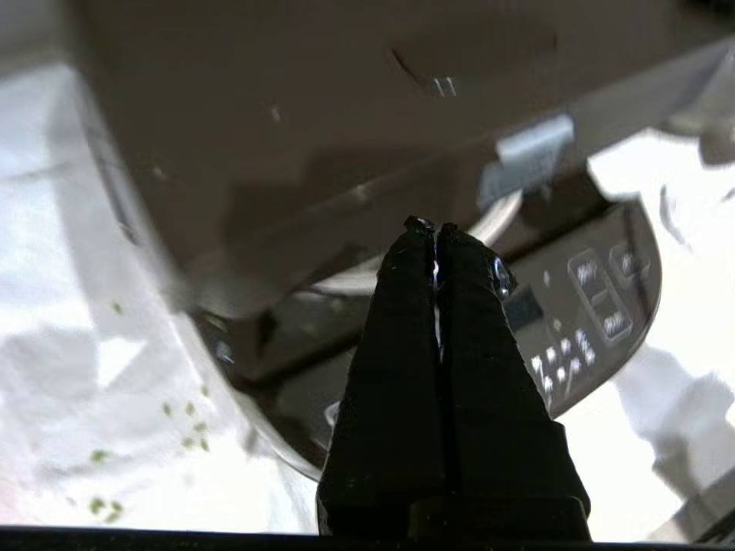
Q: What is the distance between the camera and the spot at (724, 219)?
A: Along the camera's viewing axis, the spot at (724, 219) is 45.5 centimetres out.
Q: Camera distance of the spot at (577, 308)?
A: Looking through the camera, the spot at (577, 308) is about 25.2 centimetres away.
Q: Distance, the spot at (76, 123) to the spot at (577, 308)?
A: A straight line from the spot at (76, 123) to the spot at (577, 308) would be 38.3 centimetres long.
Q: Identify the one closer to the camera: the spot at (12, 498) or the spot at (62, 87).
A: Looking at the spot at (12, 498) and the spot at (62, 87), the camera sits closer to the spot at (12, 498).
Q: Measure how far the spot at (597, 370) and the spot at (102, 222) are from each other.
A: A string stretched from the spot at (597, 370) to the spot at (102, 222) would measure 35.0 centimetres.
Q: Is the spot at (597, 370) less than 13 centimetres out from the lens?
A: No
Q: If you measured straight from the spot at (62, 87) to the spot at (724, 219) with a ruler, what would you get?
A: The straight-line distance between the spot at (62, 87) and the spot at (724, 219) is 57.9 centimetres.
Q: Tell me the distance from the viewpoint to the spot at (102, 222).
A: The photo places the spot at (102, 222) at a depth of 38.0 centimetres.
